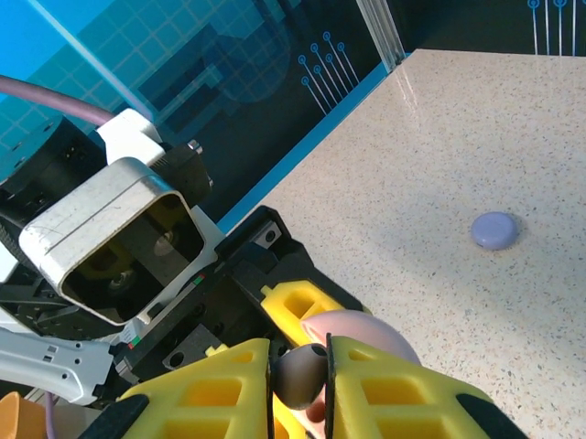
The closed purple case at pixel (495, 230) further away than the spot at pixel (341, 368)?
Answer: yes
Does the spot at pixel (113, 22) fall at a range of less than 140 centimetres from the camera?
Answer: yes
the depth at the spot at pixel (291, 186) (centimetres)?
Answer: 71.8 centimetres
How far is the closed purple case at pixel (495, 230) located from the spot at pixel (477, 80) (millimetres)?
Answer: 334 millimetres
